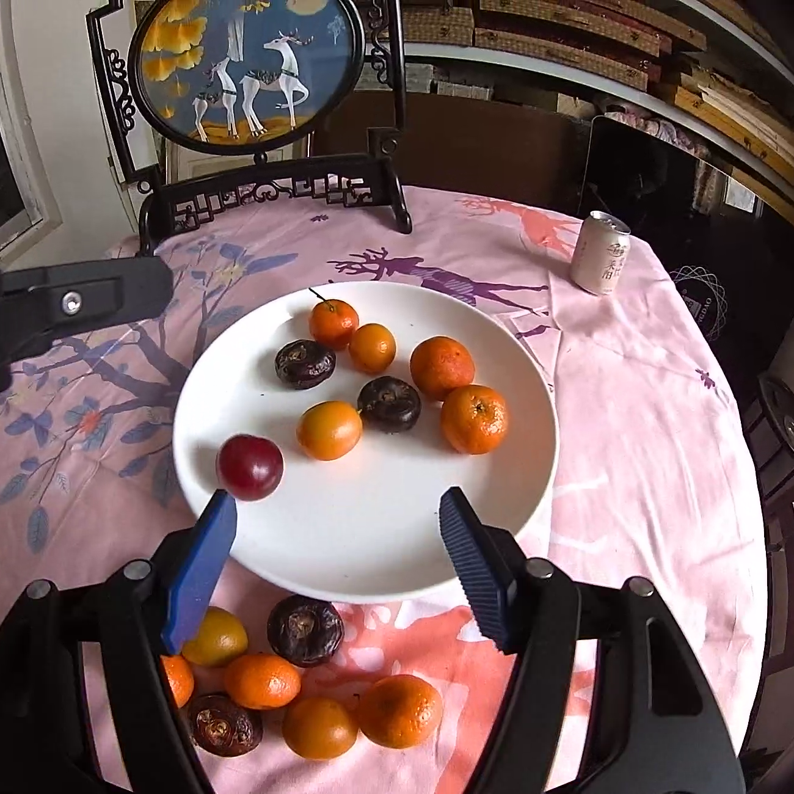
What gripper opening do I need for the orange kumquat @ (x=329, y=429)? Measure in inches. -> My estimate is 1.6 inches.
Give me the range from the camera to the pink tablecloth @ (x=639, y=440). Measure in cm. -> Depth: 22.7 centimetres.
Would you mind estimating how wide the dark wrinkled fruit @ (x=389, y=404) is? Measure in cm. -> roughly 4.1 centimetres
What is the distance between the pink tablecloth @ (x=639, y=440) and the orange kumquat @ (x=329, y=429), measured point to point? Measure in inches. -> ~9.6 inches
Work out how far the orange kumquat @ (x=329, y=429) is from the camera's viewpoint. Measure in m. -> That's 0.220 metres.
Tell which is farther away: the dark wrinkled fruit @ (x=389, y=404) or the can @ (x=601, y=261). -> The can is the farther one.
